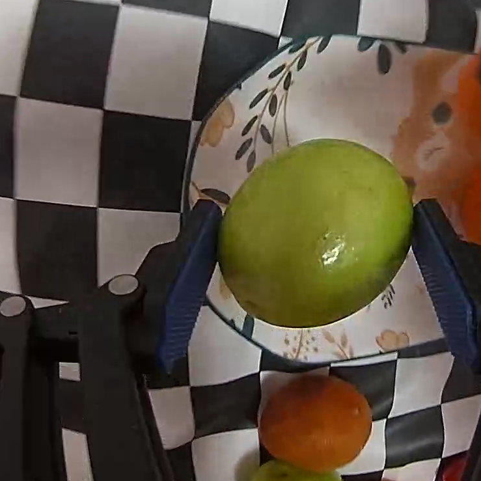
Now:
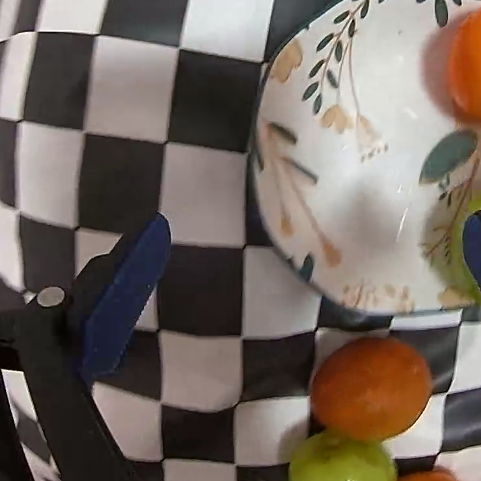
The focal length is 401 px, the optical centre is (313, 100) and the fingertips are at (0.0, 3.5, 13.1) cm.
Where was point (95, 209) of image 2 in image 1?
[34, 275]
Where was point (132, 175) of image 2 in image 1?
[67, 239]
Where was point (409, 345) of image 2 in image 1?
[349, 382]
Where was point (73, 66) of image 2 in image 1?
out of view
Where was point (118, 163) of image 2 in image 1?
[52, 228]
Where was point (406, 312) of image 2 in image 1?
[345, 357]
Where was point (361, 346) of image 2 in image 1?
[305, 384]
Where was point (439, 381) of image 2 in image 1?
[379, 408]
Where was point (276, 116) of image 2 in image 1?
[209, 181]
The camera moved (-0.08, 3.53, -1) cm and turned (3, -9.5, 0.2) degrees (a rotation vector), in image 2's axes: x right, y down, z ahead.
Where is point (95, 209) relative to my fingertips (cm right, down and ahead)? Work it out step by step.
Same point in image 1: (34, 275)
Lens distortion: too large to triangulate
Depth ≈ 15.2 cm
Right of the camera ≈ -9.5 cm
Down from the camera ≈ 4.8 cm
From the fingertips = (right, down, depth) - fingertips = (-9.5, 4.8, 15.2) - (0.0, 3.5, 13.1) = (-9.5, 1.3, 2.1) cm
Would the fingertips close on that exact spot? no
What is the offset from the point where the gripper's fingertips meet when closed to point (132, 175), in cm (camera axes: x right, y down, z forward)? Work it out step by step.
Same point in image 1: (67, 239)
Lens distortion: too large to triangulate
Depth ≈ 16.1 cm
Right of the camera ≈ -7.9 cm
Down from the camera ≈ 3.3 cm
From the fingertips = (right, down, depth) - fingertips = (-7.9, 3.3, 16.1) - (0.0, 3.5, 13.1) = (-7.9, -0.2, 3.0) cm
Would the fingertips close on that exact spot? no
